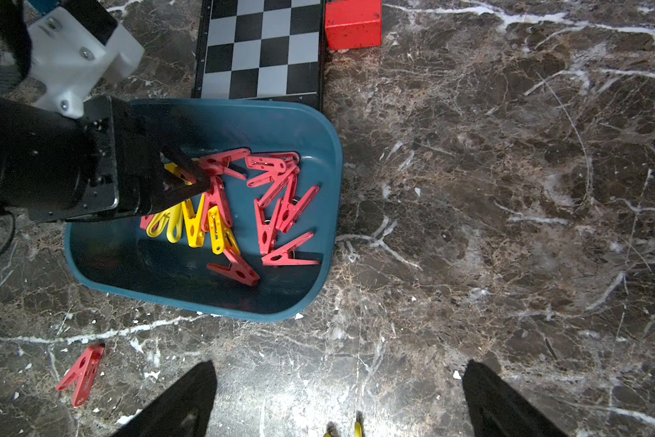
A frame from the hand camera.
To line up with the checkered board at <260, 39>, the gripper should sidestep left.
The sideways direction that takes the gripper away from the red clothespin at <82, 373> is right.
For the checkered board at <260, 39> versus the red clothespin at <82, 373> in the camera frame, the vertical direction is up.
